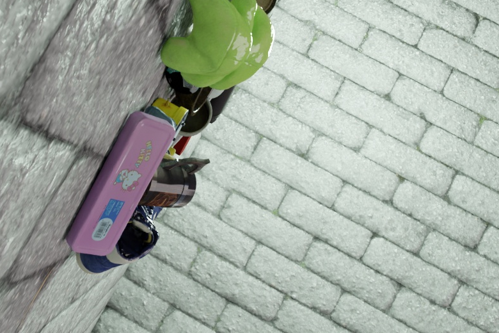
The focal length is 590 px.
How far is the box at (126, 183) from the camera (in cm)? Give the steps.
Opposite edges: (156, 116), (83, 253)
Physical size ≈ 21.8 cm
Size in pixels = √((156 − 83)² + (253 − 116)²) = 155 px
Distance from the camera = focal length × physical size ÷ size in pixels = 590 × 21.8 ÷ 155 = 83.0 cm
